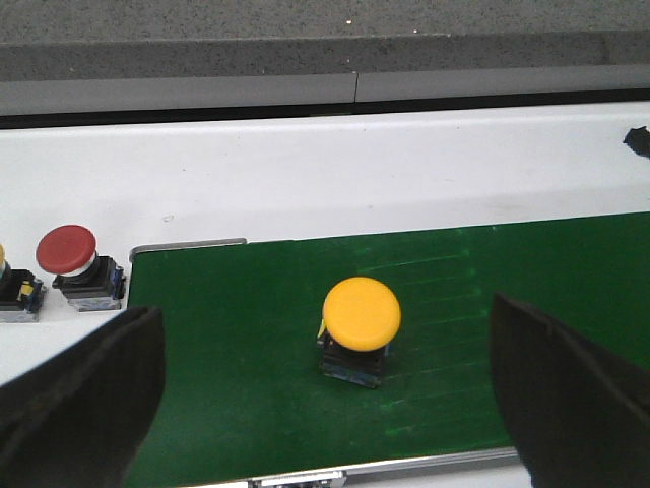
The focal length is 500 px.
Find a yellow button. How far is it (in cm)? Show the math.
Location: (362, 314)
Edge pixels: (323, 313), (400, 313)
Apparent size = 400 - 323 = 77 px
Physical size: about 4.0 cm
Depth = focal length * physical size / apparent size = 500 * 4.0 / 77 = 26.0 cm
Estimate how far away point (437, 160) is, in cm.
48.5
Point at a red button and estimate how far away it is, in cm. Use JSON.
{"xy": [68, 246], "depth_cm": 33.7}
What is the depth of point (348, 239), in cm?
35.2
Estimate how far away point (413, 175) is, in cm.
47.4
